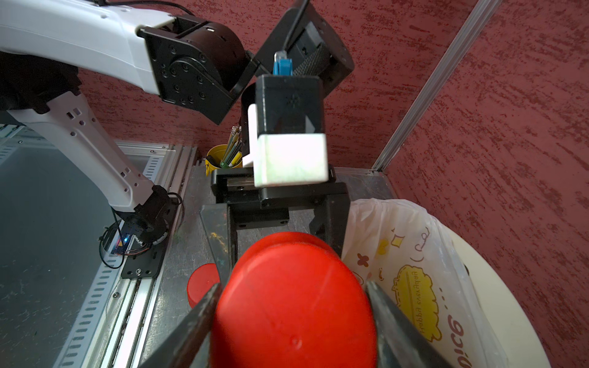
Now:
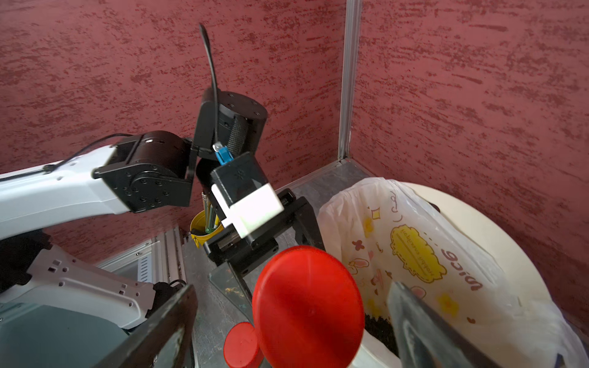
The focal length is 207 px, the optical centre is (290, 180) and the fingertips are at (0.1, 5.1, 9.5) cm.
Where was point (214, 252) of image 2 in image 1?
[220, 186]
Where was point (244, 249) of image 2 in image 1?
[252, 203]
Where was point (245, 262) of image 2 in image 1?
[247, 216]
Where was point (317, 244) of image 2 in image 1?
[335, 246]
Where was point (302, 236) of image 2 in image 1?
[320, 227]
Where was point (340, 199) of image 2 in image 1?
[371, 205]
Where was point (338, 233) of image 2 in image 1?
[352, 239]
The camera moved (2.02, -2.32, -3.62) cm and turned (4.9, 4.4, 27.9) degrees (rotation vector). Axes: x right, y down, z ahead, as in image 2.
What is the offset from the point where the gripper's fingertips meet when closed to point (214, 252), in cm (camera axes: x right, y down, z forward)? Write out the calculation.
Match in image 1: (220, 186)
Lens distortion: small, but non-square pixels can throw off triangulation
Estimated depth ≈ 19.5 cm
Right of the camera ≈ -7.2 cm
Down from the camera ≈ 6.3 cm
Offset = (right, down, depth) − fingertips = (-7.2, 6.3, 19.5) − (0.1, 5.1, 9.5) = (-7.3, 1.2, 10.0) cm
Between the fingers? no
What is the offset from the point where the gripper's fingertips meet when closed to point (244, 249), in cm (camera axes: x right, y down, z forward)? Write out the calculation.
Match in image 1: (252, 203)
Lens distortion: small, but non-square pixels can throw off triangulation
Estimated depth ≈ 20.8 cm
Right of the camera ≈ -4.6 cm
Down from the camera ≈ 6.5 cm
Offset = (right, down, depth) − fingertips = (-4.6, 6.5, 20.8) − (0.1, 5.1, 9.5) = (-4.7, 1.4, 11.3) cm
Between the fingers? no
